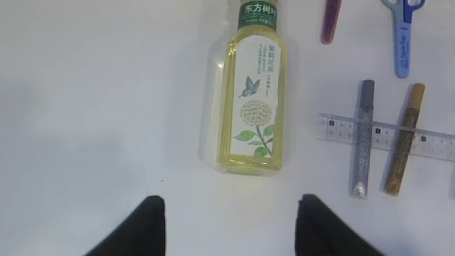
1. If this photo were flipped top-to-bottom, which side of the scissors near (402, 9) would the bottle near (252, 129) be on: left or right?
left
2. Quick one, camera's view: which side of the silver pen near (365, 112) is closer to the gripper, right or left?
left
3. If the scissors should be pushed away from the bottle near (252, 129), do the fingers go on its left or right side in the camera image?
left
